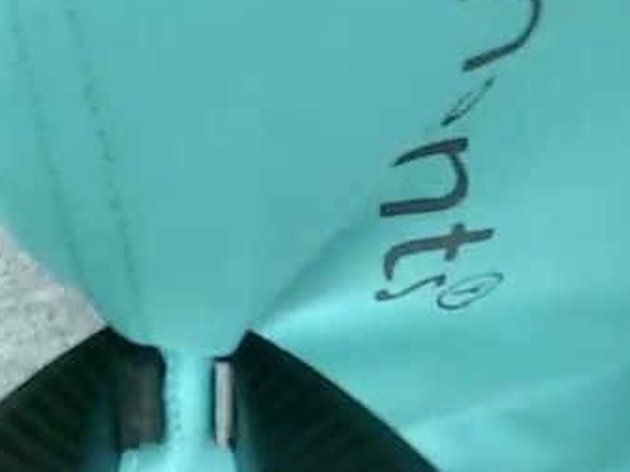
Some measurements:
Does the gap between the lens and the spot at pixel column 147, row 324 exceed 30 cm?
no
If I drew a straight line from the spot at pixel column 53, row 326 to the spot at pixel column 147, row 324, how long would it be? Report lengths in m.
About 0.05 m apart.
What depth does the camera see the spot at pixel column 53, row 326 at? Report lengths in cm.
The depth is 18 cm.
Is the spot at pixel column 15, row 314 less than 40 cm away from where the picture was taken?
yes
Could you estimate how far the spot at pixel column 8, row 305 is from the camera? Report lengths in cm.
17 cm from the camera.
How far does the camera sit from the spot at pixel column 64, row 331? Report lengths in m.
I'd say 0.18 m.
